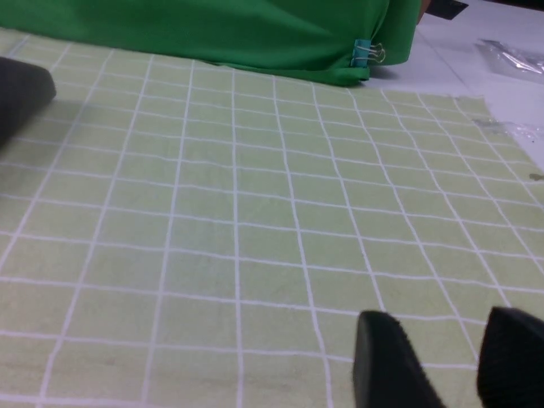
Q1. Relative to point (182,362), how far back does point (257,56) sit?
A1. 0.349m

Q2. Assess if point (386,244) is at a larger distance from the camera than point (137,384).
A2. yep

Q3. Give the 3D distance separating point (257,56) and point (182,362).
A3. 0.436m

Q4. Along the viewing direction, how far away is point (395,311)?
A4. 0.319m

Q5. Is point (0,339) less than 0.5m away from where the picture was taken?
A5. yep

